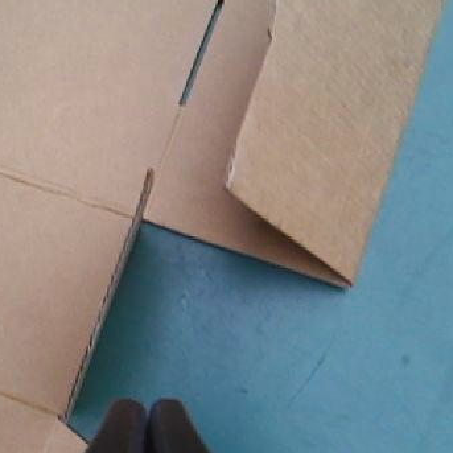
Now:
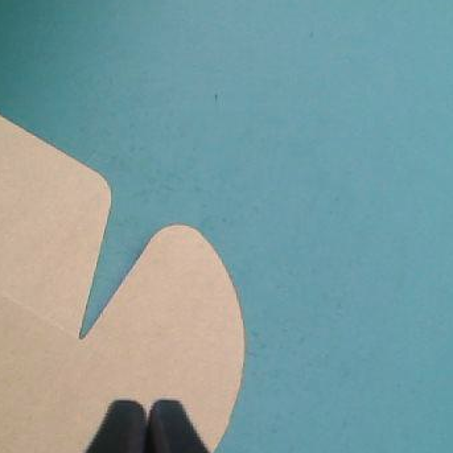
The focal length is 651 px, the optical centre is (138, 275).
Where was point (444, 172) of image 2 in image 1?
out of view
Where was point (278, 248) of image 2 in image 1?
out of view
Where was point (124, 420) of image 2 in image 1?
on the gripper
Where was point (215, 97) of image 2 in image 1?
out of view
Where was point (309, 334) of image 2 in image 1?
out of view
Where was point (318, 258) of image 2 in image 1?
out of view
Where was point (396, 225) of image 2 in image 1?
out of view
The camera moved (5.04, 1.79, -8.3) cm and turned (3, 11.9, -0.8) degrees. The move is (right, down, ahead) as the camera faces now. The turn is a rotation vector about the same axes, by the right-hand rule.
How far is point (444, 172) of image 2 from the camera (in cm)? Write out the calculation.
Match in image 1: out of view, so can't triangulate
Estimated depth ≈ 44.5 cm
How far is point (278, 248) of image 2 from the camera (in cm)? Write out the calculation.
Match in image 1: out of view, so can't triangulate
Estimated depth ≈ 41.6 cm
